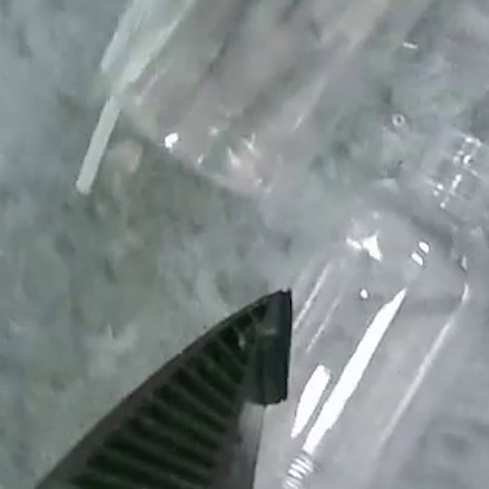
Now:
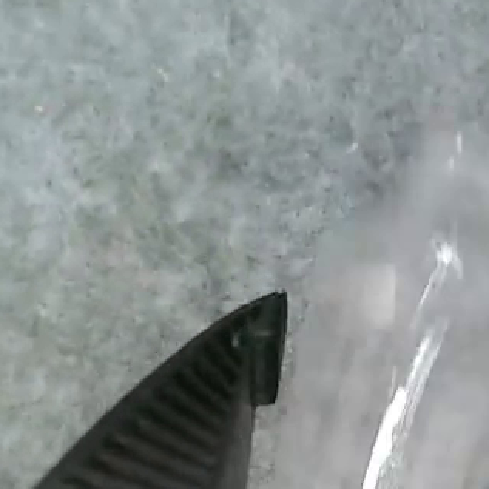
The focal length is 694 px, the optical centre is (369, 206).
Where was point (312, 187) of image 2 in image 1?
out of view
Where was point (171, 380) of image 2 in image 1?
on the gripper
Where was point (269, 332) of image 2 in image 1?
on the gripper
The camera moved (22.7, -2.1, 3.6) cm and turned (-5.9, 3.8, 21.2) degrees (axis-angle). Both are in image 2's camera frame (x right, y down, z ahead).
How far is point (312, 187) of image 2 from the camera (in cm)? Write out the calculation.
Match in image 1: out of view, so can't triangulate
Depth ≈ 15.2 cm
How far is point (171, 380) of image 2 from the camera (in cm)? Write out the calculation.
Match in image 1: it moves with the camera, so can't triangulate
Depth ≈ 10.6 cm
